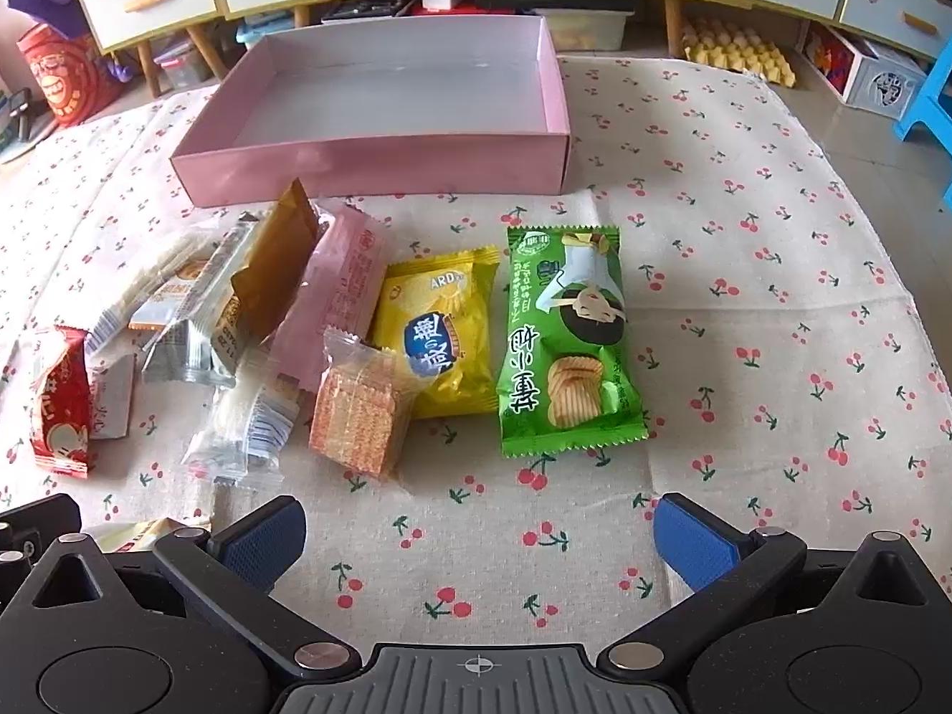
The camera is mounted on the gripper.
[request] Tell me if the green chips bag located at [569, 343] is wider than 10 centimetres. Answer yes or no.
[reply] No
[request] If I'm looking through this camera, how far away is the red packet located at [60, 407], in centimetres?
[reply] I'd say 21.0 centimetres.
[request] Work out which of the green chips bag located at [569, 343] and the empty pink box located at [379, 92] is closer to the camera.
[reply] The green chips bag.
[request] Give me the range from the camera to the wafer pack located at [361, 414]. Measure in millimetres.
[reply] 205 millimetres.
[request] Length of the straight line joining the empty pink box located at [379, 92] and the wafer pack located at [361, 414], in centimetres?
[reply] 30.9 centimetres or so.
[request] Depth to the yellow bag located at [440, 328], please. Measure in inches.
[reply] Somewhere near 9.3 inches.
